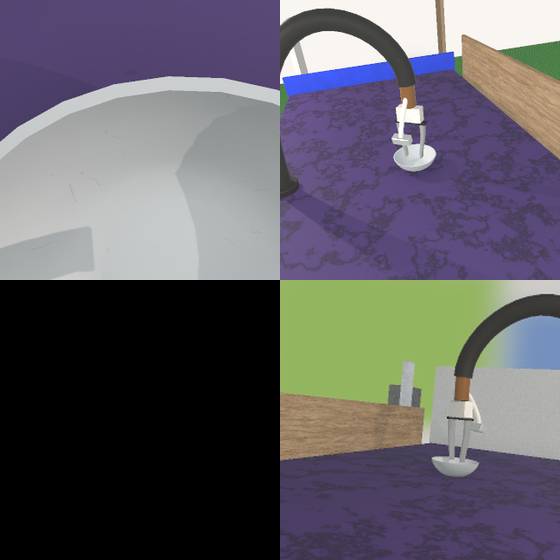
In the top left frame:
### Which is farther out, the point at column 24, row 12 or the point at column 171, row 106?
point at column 24, row 12

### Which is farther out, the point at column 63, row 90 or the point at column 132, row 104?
point at column 63, row 90

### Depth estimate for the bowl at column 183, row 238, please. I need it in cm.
13.1

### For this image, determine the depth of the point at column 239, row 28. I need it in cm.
12.1

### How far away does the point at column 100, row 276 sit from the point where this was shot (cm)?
13.6

